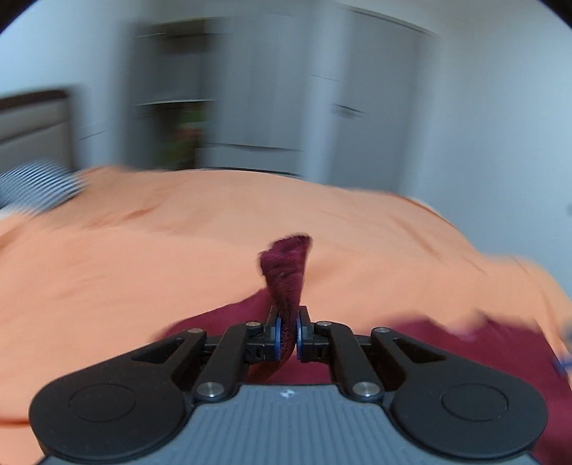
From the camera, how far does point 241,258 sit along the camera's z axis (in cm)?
43.5

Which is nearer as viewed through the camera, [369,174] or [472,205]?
[472,205]

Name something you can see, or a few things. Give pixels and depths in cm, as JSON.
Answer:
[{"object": "bed stand grey cupboards", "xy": [286, 89], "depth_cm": 201.3}]

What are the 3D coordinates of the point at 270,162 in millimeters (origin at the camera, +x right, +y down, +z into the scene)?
(-200, -806, 2354)

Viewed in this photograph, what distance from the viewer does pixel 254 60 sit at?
1.859 m

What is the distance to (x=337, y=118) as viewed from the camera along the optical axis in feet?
7.113

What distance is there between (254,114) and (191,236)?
1793mm

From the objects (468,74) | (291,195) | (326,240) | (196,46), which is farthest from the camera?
(196,46)

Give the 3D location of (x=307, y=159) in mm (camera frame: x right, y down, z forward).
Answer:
(139, -836, 2351)

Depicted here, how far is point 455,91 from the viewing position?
6.050ft

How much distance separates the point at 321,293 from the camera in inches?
15.83

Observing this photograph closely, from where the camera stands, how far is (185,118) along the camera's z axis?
2232 mm

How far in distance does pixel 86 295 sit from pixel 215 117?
7.294ft

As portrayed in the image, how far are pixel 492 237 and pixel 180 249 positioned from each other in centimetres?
205.8

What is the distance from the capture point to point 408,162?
237.9 centimetres

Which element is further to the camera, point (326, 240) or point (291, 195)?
point (291, 195)

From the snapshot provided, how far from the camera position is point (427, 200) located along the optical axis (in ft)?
8.424

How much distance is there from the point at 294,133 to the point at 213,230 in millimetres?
1759
